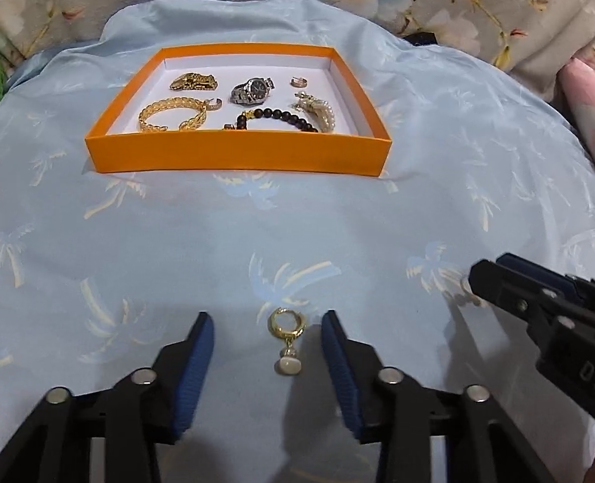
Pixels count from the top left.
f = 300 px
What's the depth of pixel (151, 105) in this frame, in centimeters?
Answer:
around 22.8 cm
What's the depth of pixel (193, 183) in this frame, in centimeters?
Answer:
around 18.0 cm
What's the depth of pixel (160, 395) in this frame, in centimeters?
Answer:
around 6.5 cm
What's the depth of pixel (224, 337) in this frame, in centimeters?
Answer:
around 12.3 cm
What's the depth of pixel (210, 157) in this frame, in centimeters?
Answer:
around 18.3 cm
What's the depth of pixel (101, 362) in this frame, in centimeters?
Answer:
around 10.4 cm
